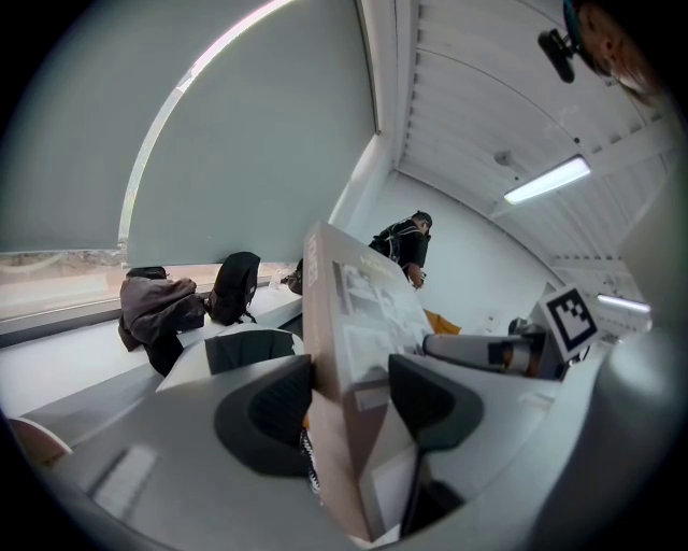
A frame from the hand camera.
Relative to the camera, point (289, 154) sits at a depth of 2.7 ft.
From where the picture was taken, point (496, 244) is about 8.1 ft away.
Point (496, 244) and point (311, 394) sit about 12.4 ft from each other.
Of the book near (360, 354) and point (476, 177), the camera is farther from point (476, 177).
The distance from the camera to point (474, 184) minus the distance to point (311, 394) comes out to 6.7 ft.
The scene depth at point (459, 311) is 8.7 ft.
Measured in 3D, the distance from point (459, 311) to the book near (360, 354) is 10.9 ft.
From the viewpoint of this photo, point (405, 160) is 8.4 ft away.
